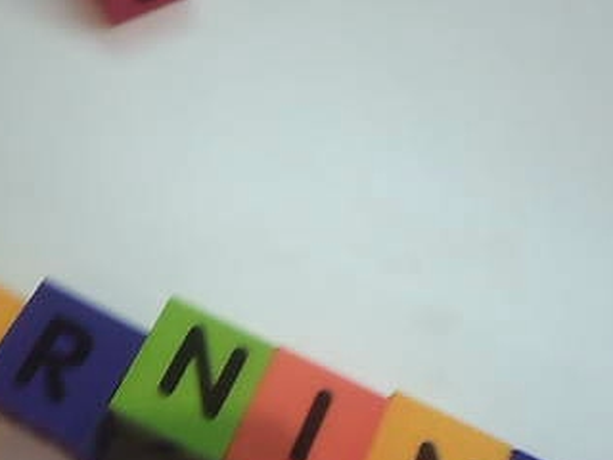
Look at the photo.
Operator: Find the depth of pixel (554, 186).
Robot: 47.1 centimetres
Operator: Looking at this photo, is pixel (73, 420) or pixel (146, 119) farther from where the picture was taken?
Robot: Pixel (146, 119)
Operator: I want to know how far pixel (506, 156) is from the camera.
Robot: 47.5 centimetres
